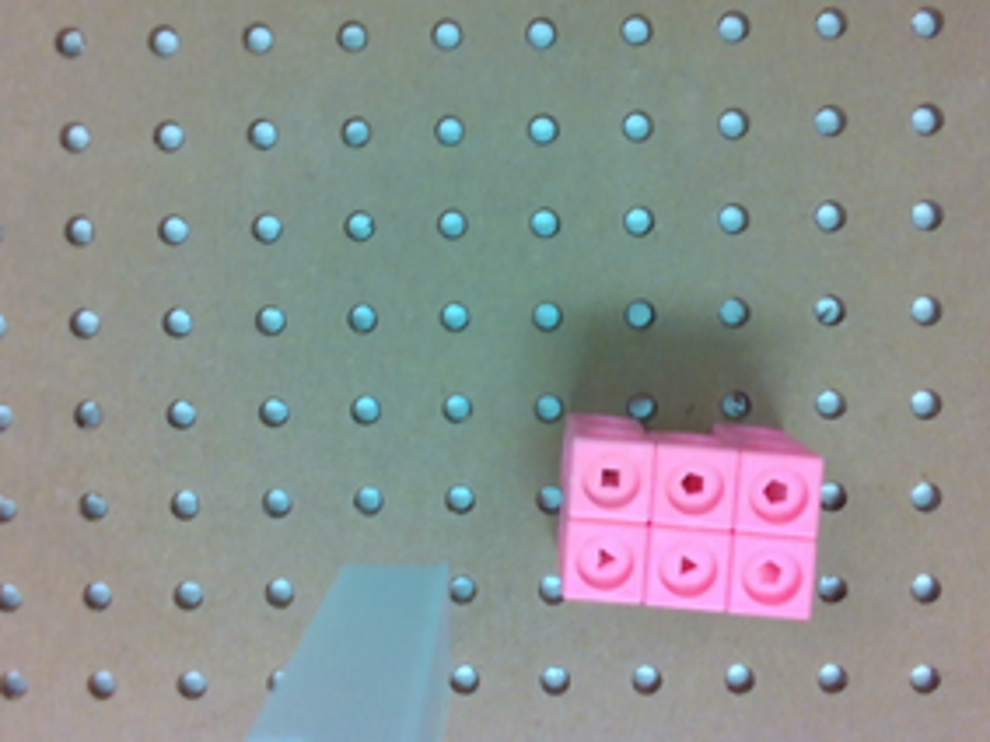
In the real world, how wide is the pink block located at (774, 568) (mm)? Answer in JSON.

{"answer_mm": 20}

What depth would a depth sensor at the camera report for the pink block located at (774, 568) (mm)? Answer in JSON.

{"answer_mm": 259}

